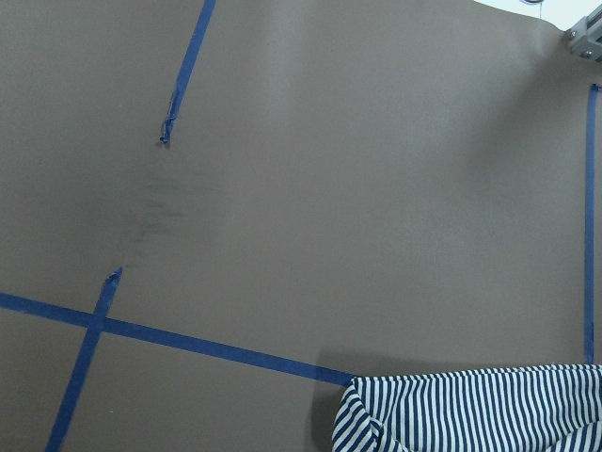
Range to pixel (381,410)?
=> roughly 0.332 m
depth check: pixel (537,368) vs pixel (94,426), which is farther
=> pixel (537,368)
If you measured from the camera, would pixel (134,32) or pixel (498,22) be closer?
=> pixel (134,32)
distance camera pixel (67,170)
=> roughly 0.340 m
